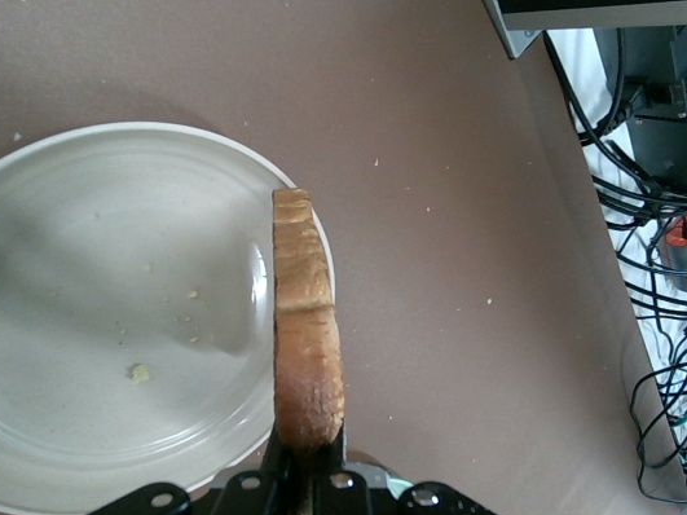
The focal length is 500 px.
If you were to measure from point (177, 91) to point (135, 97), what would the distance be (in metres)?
0.02

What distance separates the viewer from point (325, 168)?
29.0cm

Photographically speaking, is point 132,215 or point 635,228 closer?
point 132,215

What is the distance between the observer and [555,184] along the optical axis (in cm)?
41.9

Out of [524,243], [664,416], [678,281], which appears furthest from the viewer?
[664,416]

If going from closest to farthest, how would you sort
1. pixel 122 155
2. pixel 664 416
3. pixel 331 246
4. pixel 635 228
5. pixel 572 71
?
pixel 122 155 < pixel 331 246 < pixel 572 71 < pixel 635 228 < pixel 664 416

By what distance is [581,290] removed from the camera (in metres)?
0.50

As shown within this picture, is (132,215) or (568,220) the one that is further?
(568,220)

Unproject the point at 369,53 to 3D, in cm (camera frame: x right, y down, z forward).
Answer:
(1.5, -11.5, 28.1)

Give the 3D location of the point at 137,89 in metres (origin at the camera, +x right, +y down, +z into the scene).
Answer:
(-0.093, -0.076, 0.223)

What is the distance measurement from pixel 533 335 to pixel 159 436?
348 mm

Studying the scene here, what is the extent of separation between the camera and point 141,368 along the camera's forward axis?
258mm

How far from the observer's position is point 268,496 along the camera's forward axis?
11.3 centimetres

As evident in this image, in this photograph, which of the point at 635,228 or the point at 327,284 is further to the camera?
the point at 635,228

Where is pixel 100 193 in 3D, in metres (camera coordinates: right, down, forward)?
(-0.108, -0.028, 0.220)

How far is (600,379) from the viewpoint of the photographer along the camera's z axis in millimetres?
604

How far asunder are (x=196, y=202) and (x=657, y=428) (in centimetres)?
83.1

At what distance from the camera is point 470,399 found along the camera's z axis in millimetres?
453

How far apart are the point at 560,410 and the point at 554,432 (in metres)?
0.03

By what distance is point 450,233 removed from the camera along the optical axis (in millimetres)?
367

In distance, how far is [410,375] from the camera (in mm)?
395

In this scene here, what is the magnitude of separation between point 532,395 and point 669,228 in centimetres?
26.1

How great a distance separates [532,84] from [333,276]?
0.675ft
